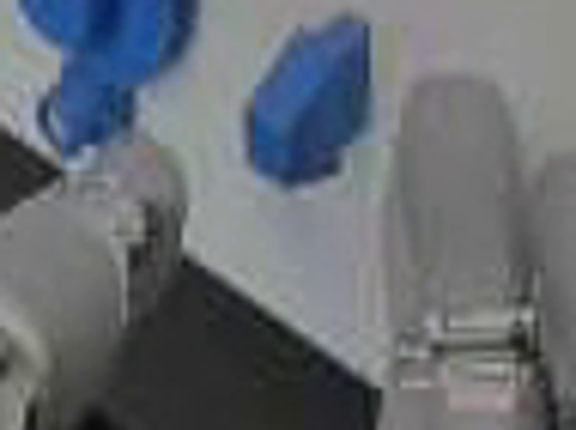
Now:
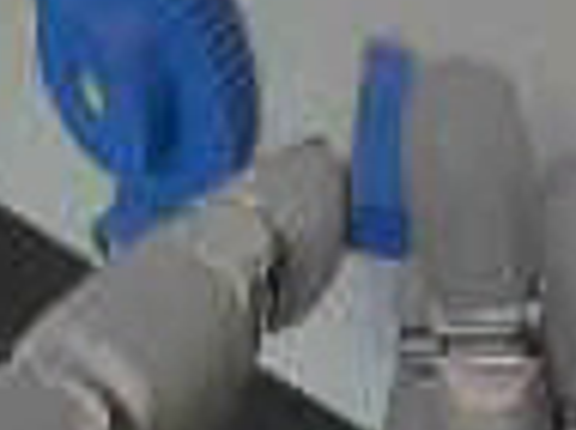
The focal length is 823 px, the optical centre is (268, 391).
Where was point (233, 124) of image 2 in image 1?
[172, 2]
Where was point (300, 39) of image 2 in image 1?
out of view
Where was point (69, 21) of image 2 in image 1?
out of view
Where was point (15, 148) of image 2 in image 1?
out of view
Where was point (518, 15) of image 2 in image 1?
out of view
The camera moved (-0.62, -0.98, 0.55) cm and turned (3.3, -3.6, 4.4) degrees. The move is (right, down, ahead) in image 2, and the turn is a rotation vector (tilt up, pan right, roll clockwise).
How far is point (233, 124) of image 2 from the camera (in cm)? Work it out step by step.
Match in image 1: (172, 2)
Lens distortion: too large to triangulate
Estimated depth ≈ 15.3 cm
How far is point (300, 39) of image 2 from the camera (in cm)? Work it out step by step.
Match in image 1: out of view, so can't triangulate
Estimated depth ≈ 14.1 cm
